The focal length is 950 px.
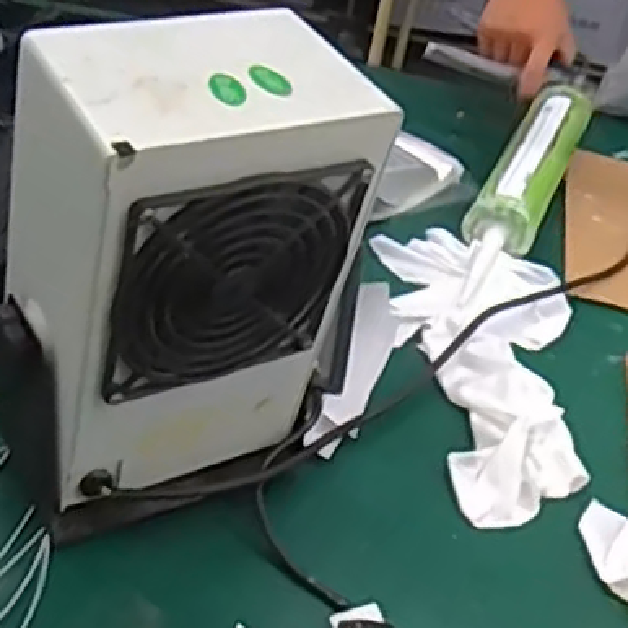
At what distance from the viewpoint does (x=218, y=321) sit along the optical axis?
43.2 cm

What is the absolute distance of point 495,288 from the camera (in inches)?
28.58

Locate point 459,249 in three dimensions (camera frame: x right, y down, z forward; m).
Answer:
(0.110, -0.052, 0.762)

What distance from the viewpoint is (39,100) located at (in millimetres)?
384

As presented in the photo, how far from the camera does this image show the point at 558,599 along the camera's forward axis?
1.694 feet

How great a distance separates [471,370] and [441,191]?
257 millimetres

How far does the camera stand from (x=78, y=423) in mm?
438

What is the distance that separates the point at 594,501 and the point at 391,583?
0.142 meters

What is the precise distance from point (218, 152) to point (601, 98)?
77.7cm

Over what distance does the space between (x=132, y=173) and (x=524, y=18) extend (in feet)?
2.268

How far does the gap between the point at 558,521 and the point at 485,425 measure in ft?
0.245

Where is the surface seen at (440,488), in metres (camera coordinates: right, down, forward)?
(0.069, 0.098, 0.564)

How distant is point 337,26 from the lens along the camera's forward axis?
269.5 cm

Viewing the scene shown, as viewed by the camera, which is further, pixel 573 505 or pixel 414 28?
pixel 414 28

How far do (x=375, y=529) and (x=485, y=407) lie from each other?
5.18 inches

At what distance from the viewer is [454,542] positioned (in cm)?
53.6

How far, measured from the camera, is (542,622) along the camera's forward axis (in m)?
0.501

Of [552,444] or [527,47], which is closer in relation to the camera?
[552,444]

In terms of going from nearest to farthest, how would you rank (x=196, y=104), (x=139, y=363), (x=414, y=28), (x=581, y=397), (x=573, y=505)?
(x=196, y=104), (x=139, y=363), (x=573, y=505), (x=581, y=397), (x=414, y=28)

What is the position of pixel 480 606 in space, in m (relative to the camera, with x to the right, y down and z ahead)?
(0.080, 0.144, 0.502)

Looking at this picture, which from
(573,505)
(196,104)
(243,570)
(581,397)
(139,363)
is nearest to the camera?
(196,104)

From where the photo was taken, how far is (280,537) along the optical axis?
504 mm

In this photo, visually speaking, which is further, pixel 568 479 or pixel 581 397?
pixel 581 397
